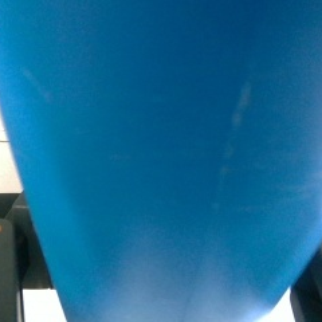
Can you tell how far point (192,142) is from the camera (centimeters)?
4.3
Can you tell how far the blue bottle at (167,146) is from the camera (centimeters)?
4.3
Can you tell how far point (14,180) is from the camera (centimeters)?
132.7
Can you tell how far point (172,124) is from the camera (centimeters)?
4.2
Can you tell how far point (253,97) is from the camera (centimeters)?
4.1
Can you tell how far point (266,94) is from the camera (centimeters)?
4.1
